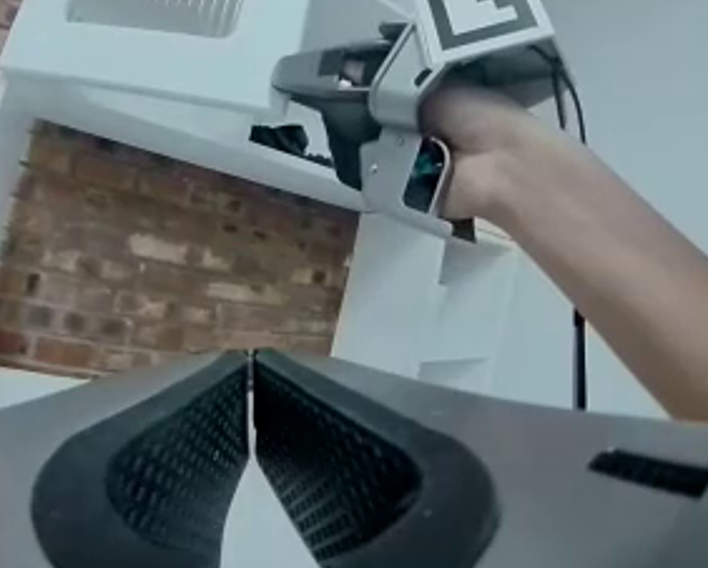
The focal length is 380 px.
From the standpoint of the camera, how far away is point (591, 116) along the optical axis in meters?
1.065

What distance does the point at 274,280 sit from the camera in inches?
33.95

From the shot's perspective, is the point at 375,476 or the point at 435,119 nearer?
the point at 375,476

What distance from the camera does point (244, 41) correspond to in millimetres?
255

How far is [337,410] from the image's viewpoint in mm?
82

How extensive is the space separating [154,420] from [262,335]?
32.66 inches

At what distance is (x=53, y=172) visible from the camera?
0.503 metres

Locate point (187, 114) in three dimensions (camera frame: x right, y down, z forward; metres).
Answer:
(-0.181, -0.183, 0.359)

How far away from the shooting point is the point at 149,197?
2.068 feet

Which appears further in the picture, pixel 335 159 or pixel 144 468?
pixel 335 159

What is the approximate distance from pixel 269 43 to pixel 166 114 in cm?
16.7

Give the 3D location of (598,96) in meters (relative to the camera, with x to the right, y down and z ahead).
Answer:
(0.793, -0.515, 1.043)

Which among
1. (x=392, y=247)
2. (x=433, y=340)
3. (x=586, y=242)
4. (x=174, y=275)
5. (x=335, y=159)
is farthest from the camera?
(x=433, y=340)

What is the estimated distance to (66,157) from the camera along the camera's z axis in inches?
20.05

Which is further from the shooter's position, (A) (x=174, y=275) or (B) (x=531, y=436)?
(A) (x=174, y=275)

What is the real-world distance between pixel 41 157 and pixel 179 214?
0.286 m

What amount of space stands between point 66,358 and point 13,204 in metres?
0.309

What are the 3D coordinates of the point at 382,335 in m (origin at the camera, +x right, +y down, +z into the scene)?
(0.058, 0.102, 0.793)

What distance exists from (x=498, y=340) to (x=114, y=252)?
2.751 ft

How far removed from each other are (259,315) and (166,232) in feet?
0.949

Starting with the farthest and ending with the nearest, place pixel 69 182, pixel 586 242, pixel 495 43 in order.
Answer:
pixel 69 182, pixel 586 242, pixel 495 43

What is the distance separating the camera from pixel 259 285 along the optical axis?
0.839 metres

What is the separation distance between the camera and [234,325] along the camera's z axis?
82.2 cm
